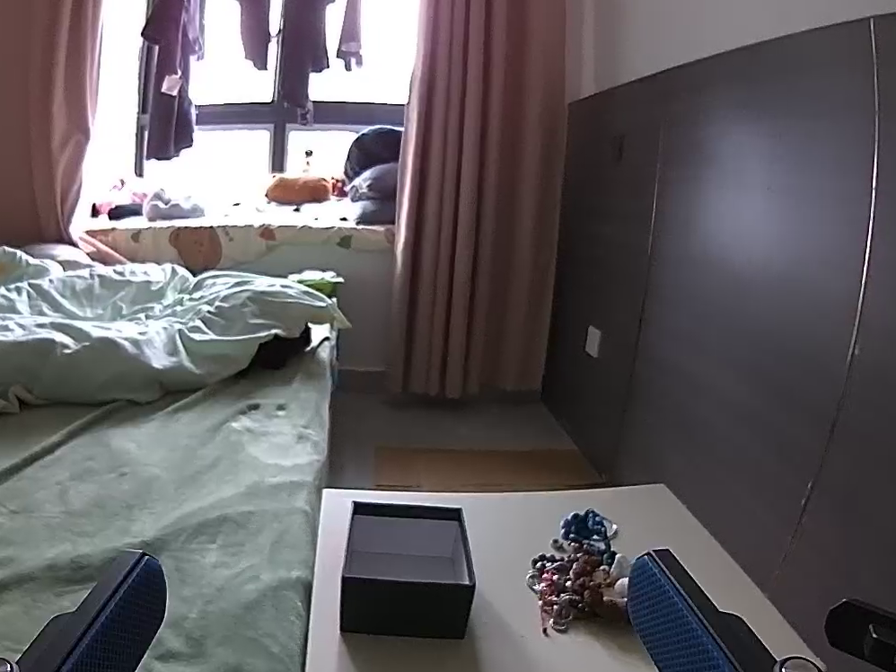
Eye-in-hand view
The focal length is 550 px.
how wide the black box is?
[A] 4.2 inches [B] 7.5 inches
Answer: [A]
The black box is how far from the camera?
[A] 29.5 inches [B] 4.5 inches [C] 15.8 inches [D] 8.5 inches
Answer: [C]
